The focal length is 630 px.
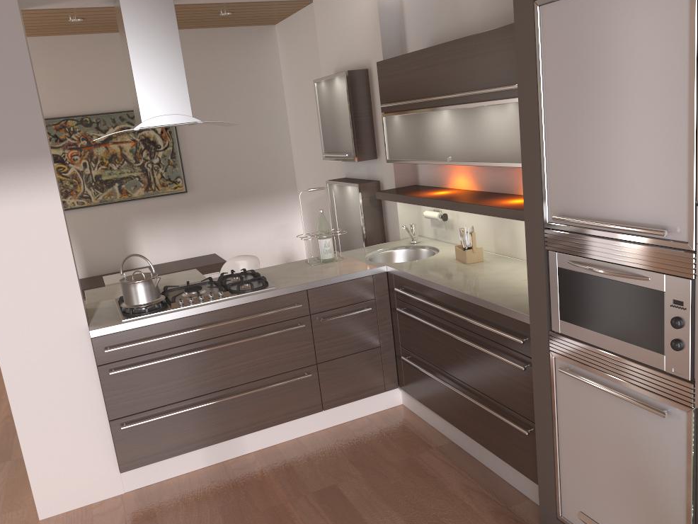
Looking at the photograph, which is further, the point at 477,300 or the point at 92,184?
the point at 92,184

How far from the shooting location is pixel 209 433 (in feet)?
10.8

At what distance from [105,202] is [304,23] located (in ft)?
7.86

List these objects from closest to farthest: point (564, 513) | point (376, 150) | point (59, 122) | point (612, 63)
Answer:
1. point (612, 63)
2. point (564, 513)
3. point (376, 150)
4. point (59, 122)

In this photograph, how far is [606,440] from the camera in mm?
2166

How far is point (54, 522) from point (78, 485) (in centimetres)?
19

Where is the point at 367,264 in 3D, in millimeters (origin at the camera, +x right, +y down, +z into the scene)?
(105, 14, 3656)

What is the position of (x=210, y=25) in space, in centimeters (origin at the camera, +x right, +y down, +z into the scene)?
(-126, -215, 574)

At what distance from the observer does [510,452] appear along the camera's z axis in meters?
2.78

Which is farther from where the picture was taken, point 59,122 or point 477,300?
point 59,122

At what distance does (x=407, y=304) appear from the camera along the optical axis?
3.43 metres

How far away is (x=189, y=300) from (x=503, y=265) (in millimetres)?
1631

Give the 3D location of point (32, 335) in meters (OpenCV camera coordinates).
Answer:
(-1.48, 0.34, 2.95)

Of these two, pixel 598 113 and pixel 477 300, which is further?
pixel 477 300

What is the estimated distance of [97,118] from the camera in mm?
5576

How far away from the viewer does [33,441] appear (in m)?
3.02

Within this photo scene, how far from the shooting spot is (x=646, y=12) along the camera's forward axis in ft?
5.58

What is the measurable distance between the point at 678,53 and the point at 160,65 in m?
2.31

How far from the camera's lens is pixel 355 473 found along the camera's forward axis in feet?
10.4

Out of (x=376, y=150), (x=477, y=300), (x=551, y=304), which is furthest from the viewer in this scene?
(x=376, y=150)

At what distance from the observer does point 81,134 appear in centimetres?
555

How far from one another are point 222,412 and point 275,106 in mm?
3738

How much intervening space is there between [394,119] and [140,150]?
3022 millimetres
